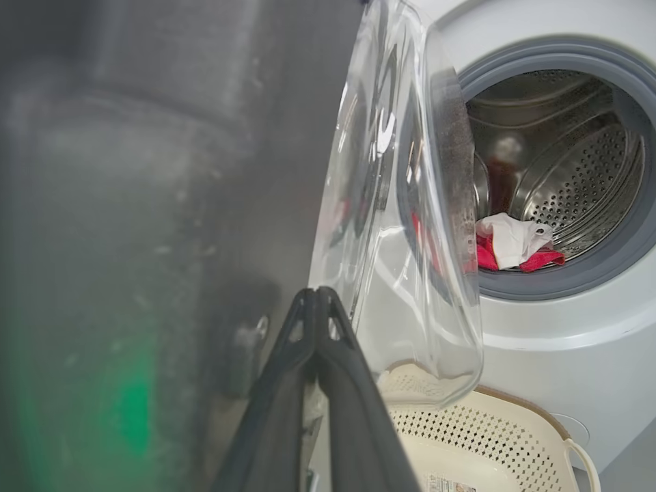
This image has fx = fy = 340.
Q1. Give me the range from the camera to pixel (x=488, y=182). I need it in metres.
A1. Approx. 0.701 m.

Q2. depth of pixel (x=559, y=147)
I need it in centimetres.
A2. Approx. 62.4 cm.

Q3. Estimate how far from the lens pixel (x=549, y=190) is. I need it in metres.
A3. Approx. 0.671 m.

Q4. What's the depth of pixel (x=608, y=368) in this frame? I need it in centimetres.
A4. Approx. 45.3 cm.

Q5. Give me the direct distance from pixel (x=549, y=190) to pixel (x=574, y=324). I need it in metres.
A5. Approx. 0.324 m.

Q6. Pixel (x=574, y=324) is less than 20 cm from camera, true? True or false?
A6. False.

